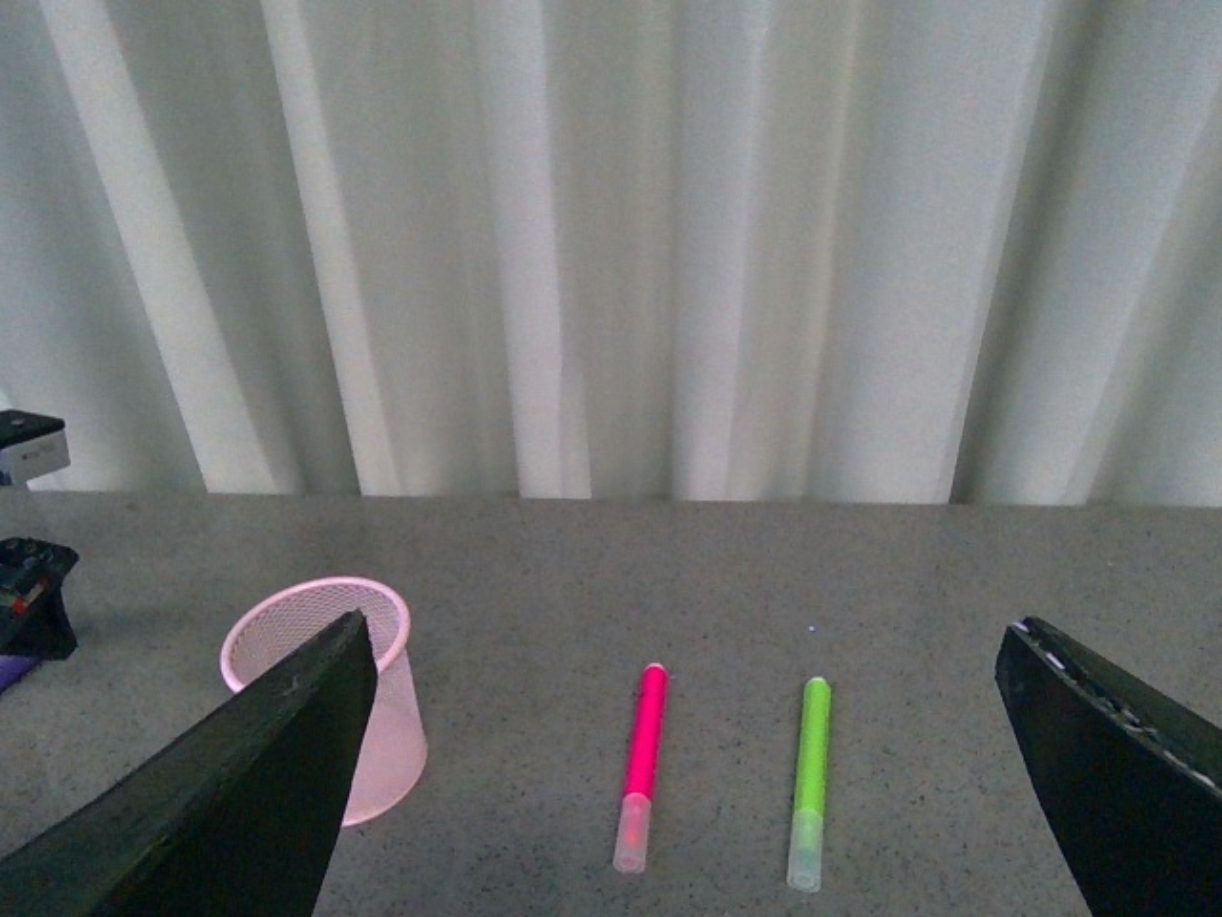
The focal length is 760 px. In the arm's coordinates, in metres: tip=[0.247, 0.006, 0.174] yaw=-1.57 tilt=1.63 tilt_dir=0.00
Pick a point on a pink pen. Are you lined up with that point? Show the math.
Pink pen: at (652, 705)
Spot straight below the gripper: below the image
Offset right in the image ≈ 0.008 m
Offset up in the image ≈ 0.250 m
Image right, in the arm's axes = (cos(yaw), sin(yaw)) = (cos(-1.57), sin(-1.57)) = (0.001, -1.000)
Image up, in the arm's axes = (-sin(yaw), cos(yaw)) = (1.000, 0.001)
Move = offset right × image right + offset up × image up = 0.008 × (0.001, -1.000) + 0.250 × (1.000, 0.001) = (0.250, -0.008) m
Goal = tip + move = (0.247, 0.006) + (0.250, -0.008) = (0.497, -0.002) m
Distance to move = √(0.250² + (-0.008)²) = 0.250 m
Lined up (within 0.02 m)? 0.250 ≥ 0.02, so no
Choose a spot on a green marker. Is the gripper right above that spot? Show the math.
Green marker: at (816, 698)
Spot straight below the gripper: below the image
Offset right in the image ≈ 0.105 m
Offset up in the image ≈ 0.257 m
Image right, in the arm's axes = (cos(yaw), sin(yaw)) = (cos(-1.57), sin(-1.57)) = (0.001, -1.000)
Image up, in the arm's axes = (-sin(yaw), cos(yaw)) = (1.000, 0.001)
Move = offset right × image right + offset up × image up = 0.105 × (0.001, -1.000) + 0.257 × (1.000, 0.001) = (0.257, -0.105) m
Goal = tip + move = (0.247, 0.006) + (0.257, -0.105) = (0.504, -0.099) m
Distance to move = √(0.257² + (-0.105)²) = 0.278 m
Lined up (within 0.02 m)? 0.278 ≥ 0.02, so no
